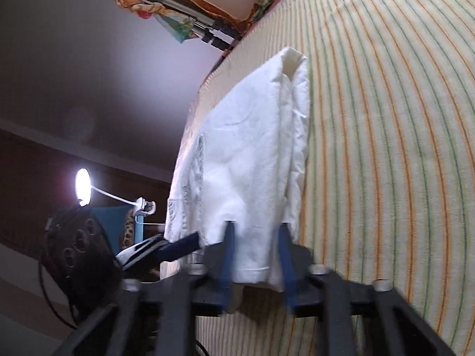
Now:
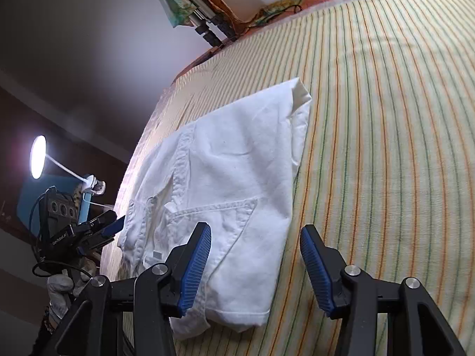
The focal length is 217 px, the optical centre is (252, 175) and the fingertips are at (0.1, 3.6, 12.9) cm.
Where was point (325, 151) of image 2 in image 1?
[332, 97]
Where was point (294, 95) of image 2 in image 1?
[286, 60]
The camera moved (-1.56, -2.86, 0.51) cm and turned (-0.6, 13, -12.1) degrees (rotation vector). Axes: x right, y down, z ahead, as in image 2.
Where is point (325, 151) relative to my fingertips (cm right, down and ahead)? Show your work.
In image 1: (332, 97)
Lens distortion: too large to triangulate
Depth by eye ≈ 14.0 cm
Right of the camera ≈ 4.9 cm
Down from the camera ≈ -1.6 cm
Offset = (right, down, depth) - fingertips = (4.9, -1.6, 14.0) - (0.1, 3.6, 12.9) = (4.8, -5.2, 1.1) cm
Would closing now pinch that exact spot? no
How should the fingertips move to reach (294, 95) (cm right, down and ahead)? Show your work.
In image 1: (286, 60)
Lens distortion: too large to triangulate
Depth by eye ≈ 16.1 cm
Right of the camera ≈ 3.3 cm
Down from the camera ≈ -6.3 cm
Offset = (right, down, depth) - fingertips = (3.3, -6.3, 16.1) - (0.1, 3.6, 12.9) = (3.2, -9.9, 3.2) cm
Would closing now pinch that exact spot? no
